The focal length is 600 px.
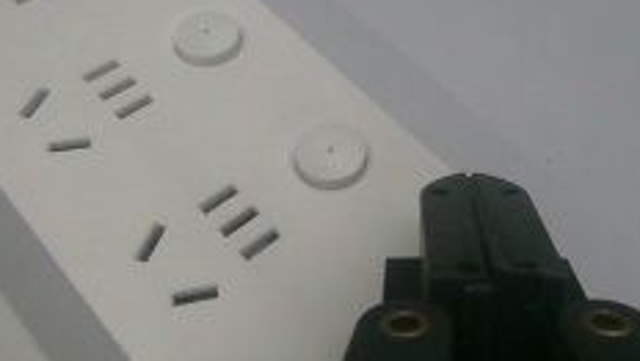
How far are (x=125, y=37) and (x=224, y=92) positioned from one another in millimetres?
27

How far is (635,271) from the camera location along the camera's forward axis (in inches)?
5.50

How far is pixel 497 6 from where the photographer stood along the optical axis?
190mm

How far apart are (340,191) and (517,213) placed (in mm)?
42

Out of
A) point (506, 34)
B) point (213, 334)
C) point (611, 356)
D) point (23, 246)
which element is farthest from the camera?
point (506, 34)

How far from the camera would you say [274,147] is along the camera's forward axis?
0.123 m

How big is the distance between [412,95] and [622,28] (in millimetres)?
78

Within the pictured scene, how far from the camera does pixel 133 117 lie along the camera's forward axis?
12.7 cm

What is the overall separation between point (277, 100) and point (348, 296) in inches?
1.84

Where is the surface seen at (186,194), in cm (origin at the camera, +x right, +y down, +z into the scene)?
(-2.5, 0.3, 11.7)

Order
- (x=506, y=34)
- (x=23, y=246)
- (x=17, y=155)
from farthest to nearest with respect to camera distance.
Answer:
(x=506, y=34) > (x=23, y=246) > (x=17, y=155)

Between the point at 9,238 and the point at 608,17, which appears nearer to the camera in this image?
the point at 9,238

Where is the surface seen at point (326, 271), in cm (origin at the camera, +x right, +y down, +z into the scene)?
(0.2, 1.6, 10.8)

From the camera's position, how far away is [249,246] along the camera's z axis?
0.363 ft

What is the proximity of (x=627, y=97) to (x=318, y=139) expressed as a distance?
0.346 ft

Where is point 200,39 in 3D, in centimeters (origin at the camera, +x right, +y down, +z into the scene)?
(-2.6, -3.1, 13.6)

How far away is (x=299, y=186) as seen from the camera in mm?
117

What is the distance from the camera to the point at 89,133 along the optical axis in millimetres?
125

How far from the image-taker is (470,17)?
0.187 m

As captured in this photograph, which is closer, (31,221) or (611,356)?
(611,356)

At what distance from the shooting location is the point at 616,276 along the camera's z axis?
5.48 inches

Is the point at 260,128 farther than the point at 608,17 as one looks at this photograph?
No
